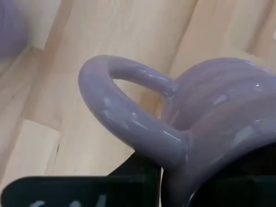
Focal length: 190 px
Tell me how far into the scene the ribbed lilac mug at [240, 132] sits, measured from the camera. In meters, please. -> 0.061 m
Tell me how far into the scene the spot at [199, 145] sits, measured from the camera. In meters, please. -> 0.065 m
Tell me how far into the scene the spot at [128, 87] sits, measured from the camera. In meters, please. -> 0.203 m
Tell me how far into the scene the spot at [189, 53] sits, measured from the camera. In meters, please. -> 0.201 m
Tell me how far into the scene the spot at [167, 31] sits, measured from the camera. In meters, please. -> 0.201 m
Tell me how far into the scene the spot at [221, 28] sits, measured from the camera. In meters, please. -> 0.198 m
